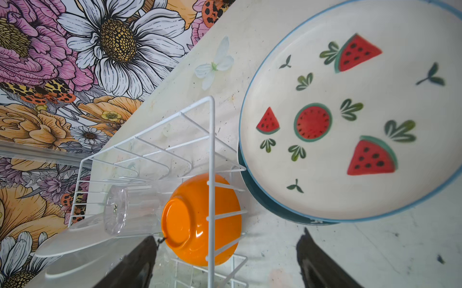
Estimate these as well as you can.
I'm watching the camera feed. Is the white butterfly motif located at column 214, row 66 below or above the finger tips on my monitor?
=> Above.
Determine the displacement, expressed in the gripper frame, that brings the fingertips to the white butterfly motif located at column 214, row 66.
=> 20 mm to the left; 87 mm up; 330 mm forward.
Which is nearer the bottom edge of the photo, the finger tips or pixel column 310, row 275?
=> Pixel column 310, row 275.
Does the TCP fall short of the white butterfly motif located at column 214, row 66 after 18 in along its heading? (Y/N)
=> N.
